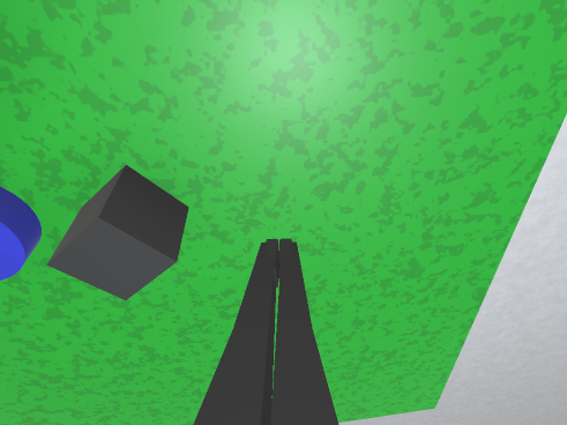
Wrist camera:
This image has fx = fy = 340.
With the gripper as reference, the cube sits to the left.
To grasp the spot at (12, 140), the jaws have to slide left.
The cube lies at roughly 6.2 inches from the camera.
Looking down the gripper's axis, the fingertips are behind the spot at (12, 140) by 1.5 inches.
